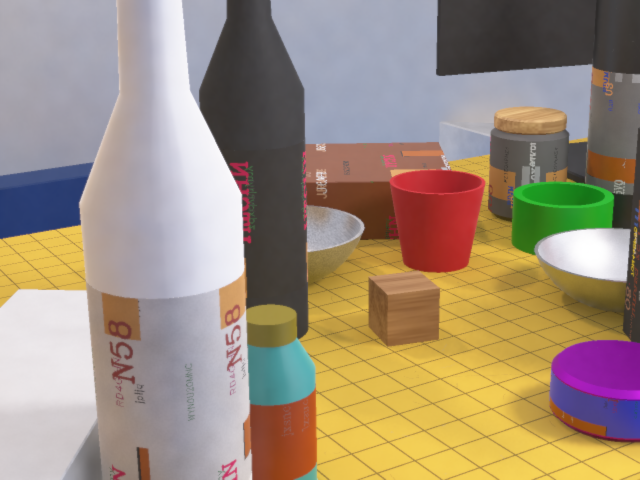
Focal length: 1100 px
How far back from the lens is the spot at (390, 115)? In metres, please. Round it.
~3.15 metres
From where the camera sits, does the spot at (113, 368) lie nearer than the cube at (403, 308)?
yes
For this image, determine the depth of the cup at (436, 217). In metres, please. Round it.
~0.94 metres
